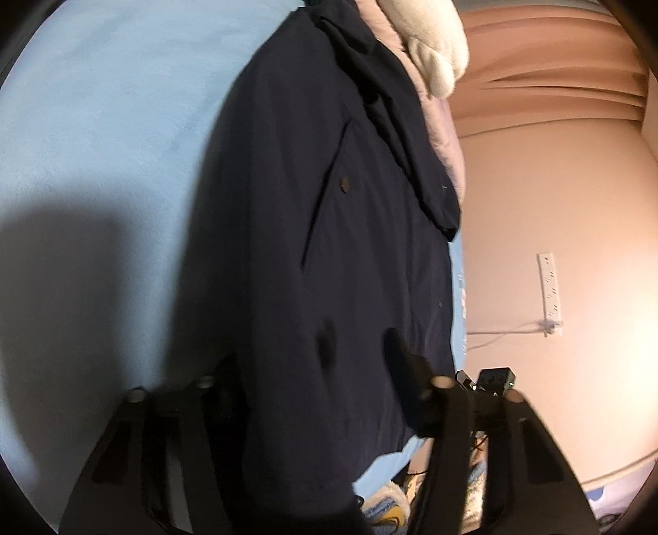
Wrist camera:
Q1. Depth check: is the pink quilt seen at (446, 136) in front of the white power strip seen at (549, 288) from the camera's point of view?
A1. yes

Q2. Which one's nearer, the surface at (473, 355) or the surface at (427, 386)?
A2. In this photo, of the surface at (473, 355) and the surface at (427, 386), the one closer to the camera is the surface at (427, 386).

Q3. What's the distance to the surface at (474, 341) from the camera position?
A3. The surface at (474, 341) sits 1069 mm from the camera.

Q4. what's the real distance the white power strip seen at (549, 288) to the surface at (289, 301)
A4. Measured point to point, the white power strip seen at (549, 288) and the surface at (289, 301) are 1323 mm apart.

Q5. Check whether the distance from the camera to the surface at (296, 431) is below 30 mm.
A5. no

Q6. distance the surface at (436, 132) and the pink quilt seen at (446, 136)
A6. The actual distance between the surface at (436, 132) and the pink quilt seen at (446, 136) is close to 56 mm.

